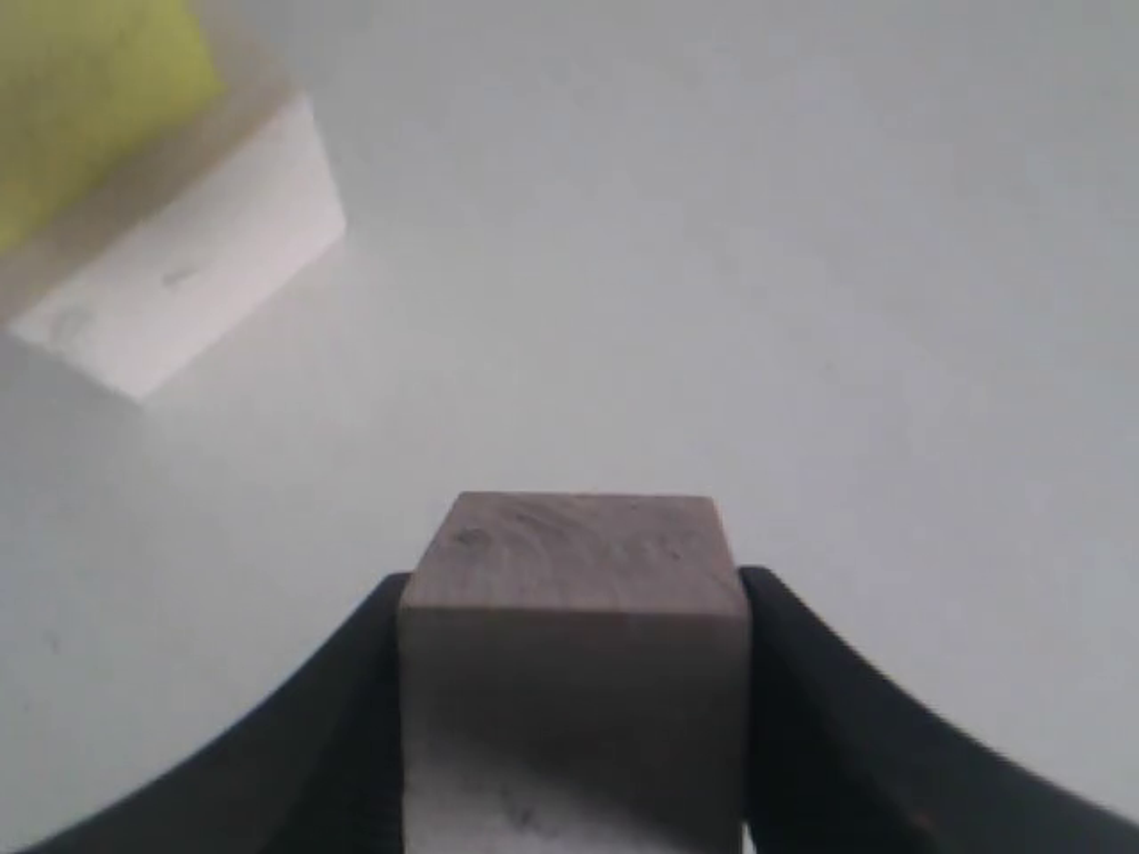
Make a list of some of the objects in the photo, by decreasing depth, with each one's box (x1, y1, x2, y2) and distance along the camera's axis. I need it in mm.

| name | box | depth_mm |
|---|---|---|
| white box | [0, 0, 345, 399] | 207 |
| yellow block | [0, 0, 222, 254] | 163 |

